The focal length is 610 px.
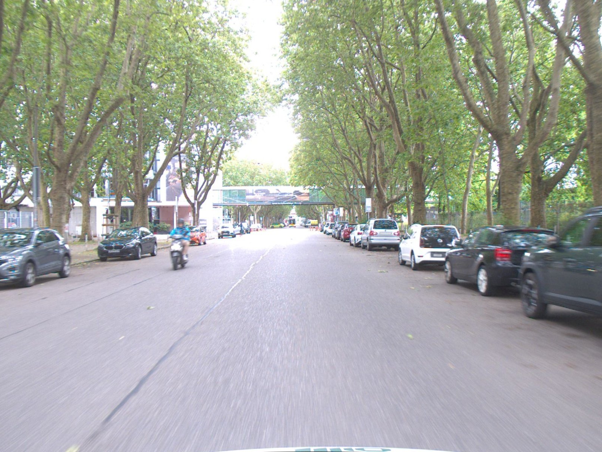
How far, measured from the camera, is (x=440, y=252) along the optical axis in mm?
19316

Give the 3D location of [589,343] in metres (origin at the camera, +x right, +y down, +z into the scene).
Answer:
(3.62, 1.40, 7.56)

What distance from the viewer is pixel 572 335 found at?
815 centimetres

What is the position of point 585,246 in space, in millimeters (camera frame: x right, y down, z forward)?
(3823, 264, 8110)

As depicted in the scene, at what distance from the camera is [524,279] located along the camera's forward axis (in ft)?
33.2

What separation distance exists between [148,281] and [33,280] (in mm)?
3095

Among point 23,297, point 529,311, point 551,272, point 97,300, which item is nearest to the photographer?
point 551,272

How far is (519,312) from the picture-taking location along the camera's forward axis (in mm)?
10225

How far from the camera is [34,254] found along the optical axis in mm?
16661

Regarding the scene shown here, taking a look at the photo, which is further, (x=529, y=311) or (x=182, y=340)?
(x=529, y=311)

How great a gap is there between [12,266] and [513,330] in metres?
12.7

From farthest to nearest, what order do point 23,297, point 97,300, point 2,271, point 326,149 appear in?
point 326,149
point 2,271
point 23,297
point 97,300

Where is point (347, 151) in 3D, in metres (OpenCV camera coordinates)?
(5.63, -8.53, 72.64)

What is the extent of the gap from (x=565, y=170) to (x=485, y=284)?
2583cm

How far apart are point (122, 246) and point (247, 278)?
42.0 feet

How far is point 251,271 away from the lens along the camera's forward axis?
61.1 feet

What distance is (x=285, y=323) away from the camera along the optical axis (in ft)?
30.0

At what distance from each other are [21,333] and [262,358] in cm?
426

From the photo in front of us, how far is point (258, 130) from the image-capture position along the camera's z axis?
2533 inches

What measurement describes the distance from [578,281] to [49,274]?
14849mm

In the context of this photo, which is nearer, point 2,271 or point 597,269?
point 597,269

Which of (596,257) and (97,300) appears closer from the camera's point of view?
(596,257)

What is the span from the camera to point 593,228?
26.6ft
